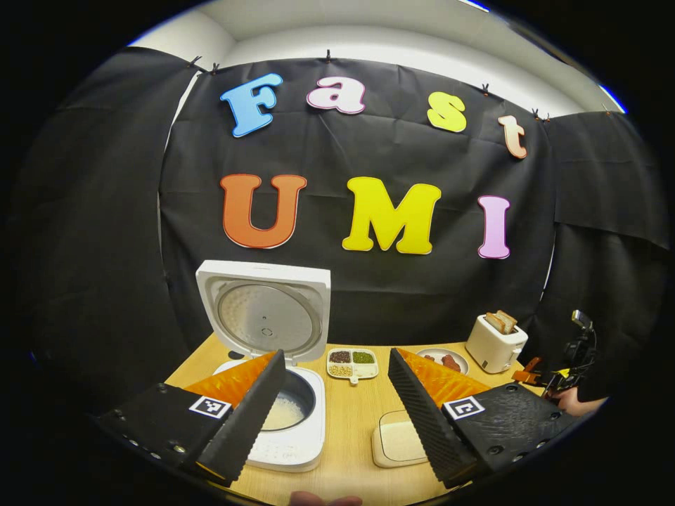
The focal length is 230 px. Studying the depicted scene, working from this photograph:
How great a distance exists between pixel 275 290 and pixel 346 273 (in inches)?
18.53

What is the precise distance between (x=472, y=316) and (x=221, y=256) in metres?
1.047

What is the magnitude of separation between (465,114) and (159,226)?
1267 millimetres

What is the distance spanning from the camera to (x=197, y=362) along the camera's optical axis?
48.0 centimetres

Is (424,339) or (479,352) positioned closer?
(479,352)

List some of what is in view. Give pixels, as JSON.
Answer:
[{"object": "cream square box", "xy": [398, 443]}, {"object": "white rice cooker", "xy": [291, 439]}]

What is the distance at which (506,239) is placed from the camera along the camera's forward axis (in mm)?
719

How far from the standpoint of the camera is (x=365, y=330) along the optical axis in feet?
2.674

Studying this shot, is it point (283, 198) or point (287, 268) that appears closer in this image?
point (287, 268)

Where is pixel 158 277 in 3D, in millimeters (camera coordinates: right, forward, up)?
(-662, 628, -99)

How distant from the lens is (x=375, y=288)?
786 millimetres

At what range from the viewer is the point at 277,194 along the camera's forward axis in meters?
0.722

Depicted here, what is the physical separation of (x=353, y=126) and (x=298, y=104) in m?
0.233

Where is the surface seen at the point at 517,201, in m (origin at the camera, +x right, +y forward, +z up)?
(0.729, 0.676, 0.246)

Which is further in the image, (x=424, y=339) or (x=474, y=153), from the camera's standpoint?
(x=424, y=339)

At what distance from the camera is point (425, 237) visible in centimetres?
75.1

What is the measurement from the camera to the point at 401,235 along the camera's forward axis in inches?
29.80

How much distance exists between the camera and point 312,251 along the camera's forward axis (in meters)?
0.764
